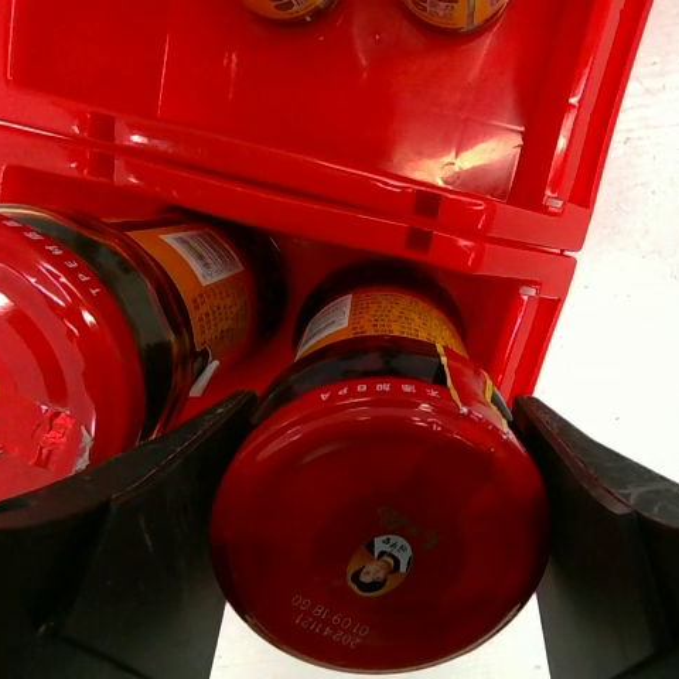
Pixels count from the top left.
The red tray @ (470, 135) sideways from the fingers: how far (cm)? 3.0 cm to the right
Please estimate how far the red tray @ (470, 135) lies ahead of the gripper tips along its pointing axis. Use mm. 116 mm
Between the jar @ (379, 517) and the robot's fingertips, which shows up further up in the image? the robot's fingertips
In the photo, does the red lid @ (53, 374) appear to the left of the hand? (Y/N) Y
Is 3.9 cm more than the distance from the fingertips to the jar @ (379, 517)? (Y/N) N
